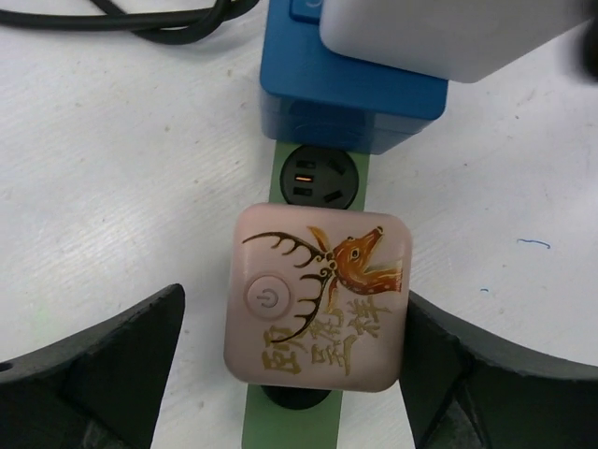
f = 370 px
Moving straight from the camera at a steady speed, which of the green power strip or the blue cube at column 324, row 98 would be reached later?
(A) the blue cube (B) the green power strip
B
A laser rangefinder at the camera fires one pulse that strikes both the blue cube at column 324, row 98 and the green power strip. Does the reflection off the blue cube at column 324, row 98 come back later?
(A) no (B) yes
A
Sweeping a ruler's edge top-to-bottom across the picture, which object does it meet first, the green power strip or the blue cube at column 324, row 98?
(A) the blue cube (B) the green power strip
A
